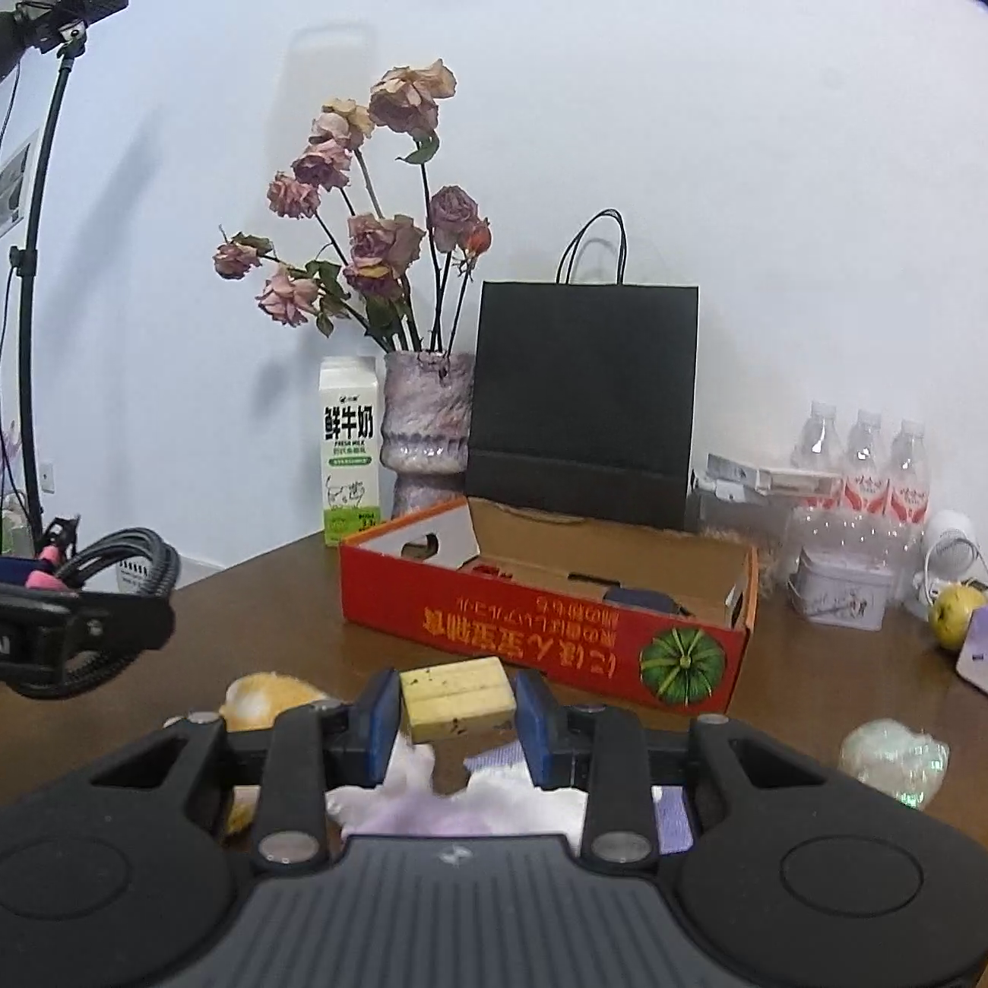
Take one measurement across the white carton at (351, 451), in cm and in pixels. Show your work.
True span: about 6.9 cm
Endpoints: (321, 451), (379, 451)
Span in the image = 379 - 321 = 58 px
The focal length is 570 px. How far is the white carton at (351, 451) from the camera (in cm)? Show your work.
Distance from the camera = focal length * true span / span in the image = 570 * 6.9 / 58 = 67.8 cm
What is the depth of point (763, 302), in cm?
55.5
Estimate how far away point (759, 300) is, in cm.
55.6
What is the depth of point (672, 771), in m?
0.086
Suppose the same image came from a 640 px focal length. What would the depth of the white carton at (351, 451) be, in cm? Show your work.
Distance from the camera = focal length * true span / span in the image = 640 * 6.9 / 58 = 76.1 cm
